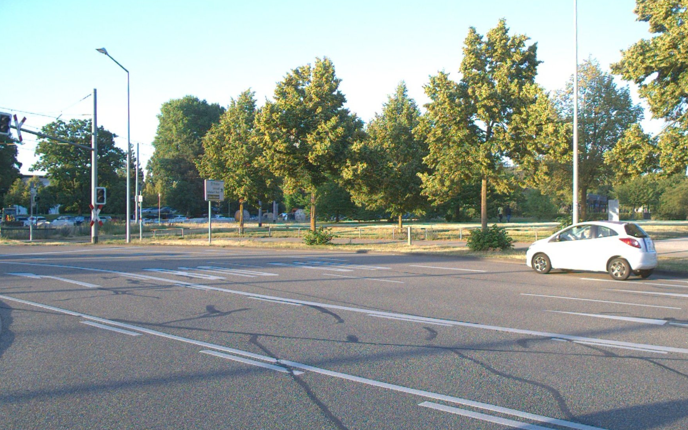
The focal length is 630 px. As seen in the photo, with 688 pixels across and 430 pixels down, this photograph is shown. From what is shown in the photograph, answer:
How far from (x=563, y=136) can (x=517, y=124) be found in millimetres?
1831

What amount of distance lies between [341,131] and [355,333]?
24291 millimetres

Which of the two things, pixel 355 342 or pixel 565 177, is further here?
pixel 565 177

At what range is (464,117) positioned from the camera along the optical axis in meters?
25.7

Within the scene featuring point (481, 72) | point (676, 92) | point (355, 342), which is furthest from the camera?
point (481, 72)

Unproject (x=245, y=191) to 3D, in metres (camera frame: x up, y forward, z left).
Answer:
(1.54, 44.09, 6.83)

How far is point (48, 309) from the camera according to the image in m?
10.4

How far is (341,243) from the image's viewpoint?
34241mm

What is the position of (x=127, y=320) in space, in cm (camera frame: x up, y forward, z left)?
(-146, 937, 315)

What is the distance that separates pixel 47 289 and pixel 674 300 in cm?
1261

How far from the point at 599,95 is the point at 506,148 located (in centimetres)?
903

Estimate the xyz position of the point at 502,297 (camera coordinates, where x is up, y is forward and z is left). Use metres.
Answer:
(-1.54, 12.34, -3.10)

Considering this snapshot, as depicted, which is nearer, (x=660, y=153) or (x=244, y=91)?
(x=660, y=153)

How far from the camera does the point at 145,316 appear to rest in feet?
31.8

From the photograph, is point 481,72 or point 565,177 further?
point 565,177

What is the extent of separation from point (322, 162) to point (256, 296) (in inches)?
797

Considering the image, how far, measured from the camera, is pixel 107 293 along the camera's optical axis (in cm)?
1266

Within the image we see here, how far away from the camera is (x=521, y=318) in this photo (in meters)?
9.85

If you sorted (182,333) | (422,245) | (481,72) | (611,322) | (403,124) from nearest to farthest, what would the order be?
(182,333) < (611,322) < (481,72) < (422,245) < (403,124)

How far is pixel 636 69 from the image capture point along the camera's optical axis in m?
21.1

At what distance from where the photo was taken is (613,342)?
798cm

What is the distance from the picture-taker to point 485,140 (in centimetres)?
2708

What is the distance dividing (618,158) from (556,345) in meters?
15.2
